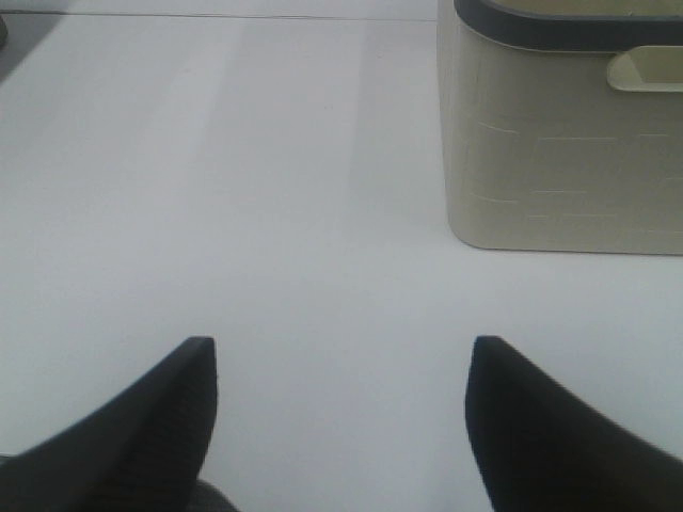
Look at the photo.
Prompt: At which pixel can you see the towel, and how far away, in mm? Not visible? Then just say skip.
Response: skip

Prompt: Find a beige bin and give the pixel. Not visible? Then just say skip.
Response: (566, 140)

